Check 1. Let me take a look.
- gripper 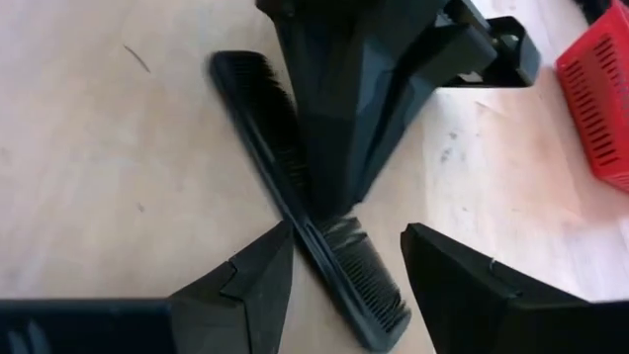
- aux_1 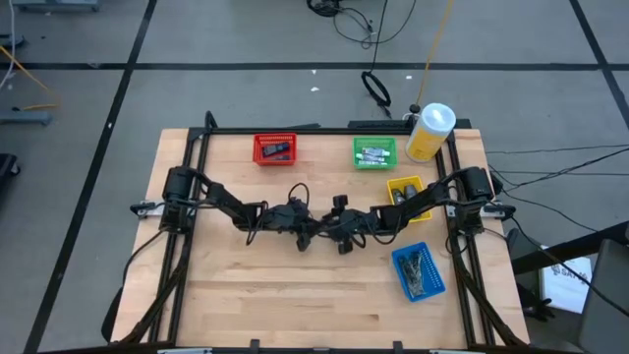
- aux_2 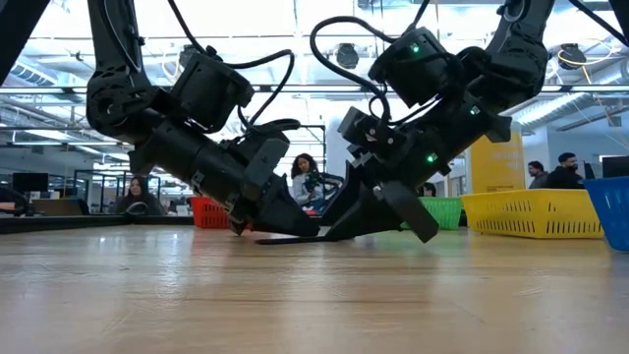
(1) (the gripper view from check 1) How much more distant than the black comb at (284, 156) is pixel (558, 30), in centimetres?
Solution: 22.6 cm
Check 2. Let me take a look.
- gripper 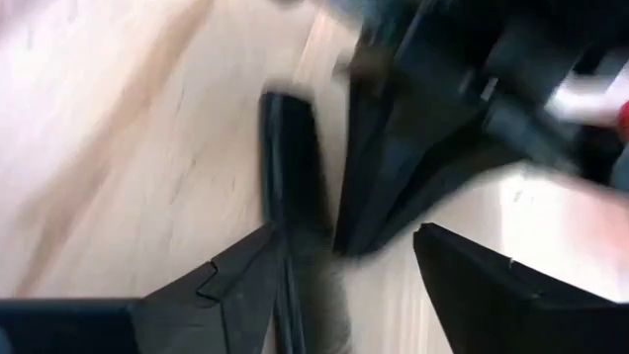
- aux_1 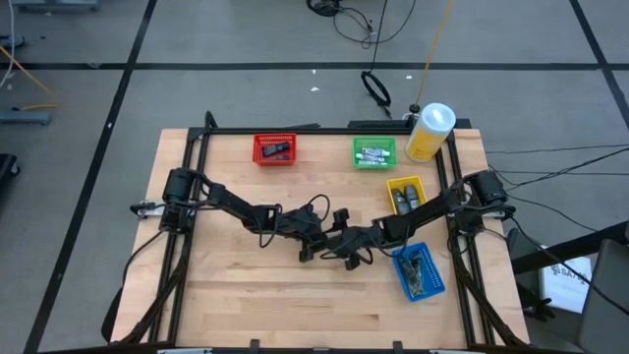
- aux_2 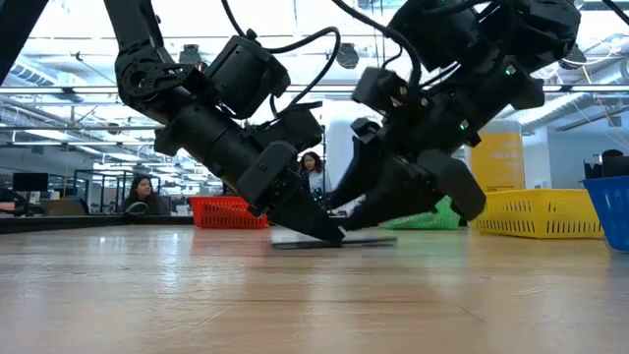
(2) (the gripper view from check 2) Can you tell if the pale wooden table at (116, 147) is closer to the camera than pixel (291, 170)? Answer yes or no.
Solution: yes
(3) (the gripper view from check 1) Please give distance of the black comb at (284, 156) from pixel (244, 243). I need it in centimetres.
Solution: 3.4 cm
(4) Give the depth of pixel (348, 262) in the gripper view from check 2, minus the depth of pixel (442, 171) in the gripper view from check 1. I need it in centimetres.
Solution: -2.8 cm
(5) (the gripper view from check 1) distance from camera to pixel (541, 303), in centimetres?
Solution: 5.5 cm
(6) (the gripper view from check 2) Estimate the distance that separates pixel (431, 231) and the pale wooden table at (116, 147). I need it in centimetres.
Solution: 10.5 cm
